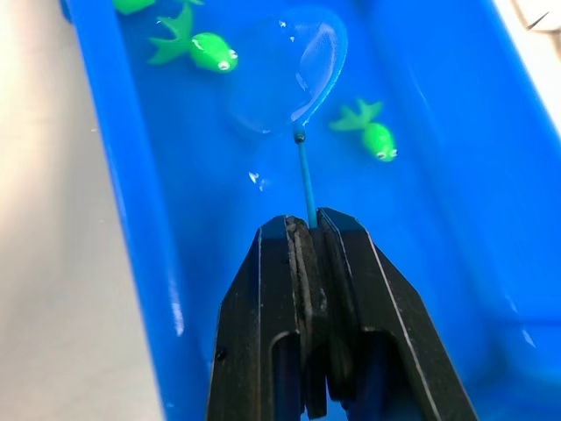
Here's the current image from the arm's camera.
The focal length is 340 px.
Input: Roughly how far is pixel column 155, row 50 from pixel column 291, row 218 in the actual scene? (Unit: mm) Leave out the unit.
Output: 124
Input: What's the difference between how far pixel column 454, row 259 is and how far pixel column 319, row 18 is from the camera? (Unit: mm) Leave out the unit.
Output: 27
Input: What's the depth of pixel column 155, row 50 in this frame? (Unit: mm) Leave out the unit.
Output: 160
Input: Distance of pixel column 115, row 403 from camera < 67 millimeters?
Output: No.
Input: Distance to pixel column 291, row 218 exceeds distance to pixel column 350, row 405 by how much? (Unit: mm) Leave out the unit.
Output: 22
